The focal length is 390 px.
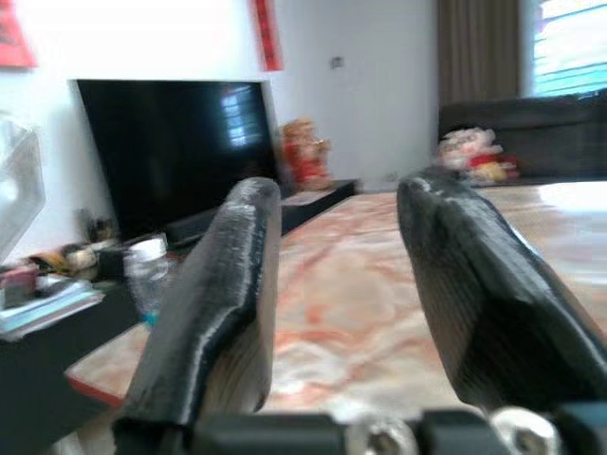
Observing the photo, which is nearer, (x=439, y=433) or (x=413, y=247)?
(x=439, y=433)

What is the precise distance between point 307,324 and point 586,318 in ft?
1.578

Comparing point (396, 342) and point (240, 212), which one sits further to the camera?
point (396, 342)

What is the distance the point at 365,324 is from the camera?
1.646 feet

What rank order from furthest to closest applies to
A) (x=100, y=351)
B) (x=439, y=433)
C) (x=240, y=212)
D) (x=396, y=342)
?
(x=100, y=351) > (x=396, y=342) > (x=240, y=212) > (x=439, y=433)

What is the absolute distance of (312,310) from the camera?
0.564m

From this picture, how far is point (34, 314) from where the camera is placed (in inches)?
36.90

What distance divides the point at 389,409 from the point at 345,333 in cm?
15.0

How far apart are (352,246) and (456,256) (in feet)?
2.661

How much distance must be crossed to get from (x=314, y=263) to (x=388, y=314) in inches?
10.58

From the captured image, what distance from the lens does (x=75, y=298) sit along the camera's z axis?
0.967m

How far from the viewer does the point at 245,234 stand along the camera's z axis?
0.067 m

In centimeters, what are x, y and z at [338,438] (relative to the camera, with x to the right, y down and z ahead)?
(0.5, 2.9, 5.1)

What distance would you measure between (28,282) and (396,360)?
0.981 metres

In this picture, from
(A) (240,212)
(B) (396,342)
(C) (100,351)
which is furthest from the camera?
(C) (100,351)

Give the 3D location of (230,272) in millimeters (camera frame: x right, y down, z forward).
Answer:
(-11, 8, 61)

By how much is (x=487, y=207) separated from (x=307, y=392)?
359 mm

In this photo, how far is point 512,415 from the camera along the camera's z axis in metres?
0.057

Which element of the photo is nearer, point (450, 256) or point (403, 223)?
point (450, 256)

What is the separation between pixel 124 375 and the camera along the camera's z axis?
46.6 cm

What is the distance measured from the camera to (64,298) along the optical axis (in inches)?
37.91

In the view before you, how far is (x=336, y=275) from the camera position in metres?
0.675

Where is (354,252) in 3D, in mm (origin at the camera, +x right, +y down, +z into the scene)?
(116, 67, 807)
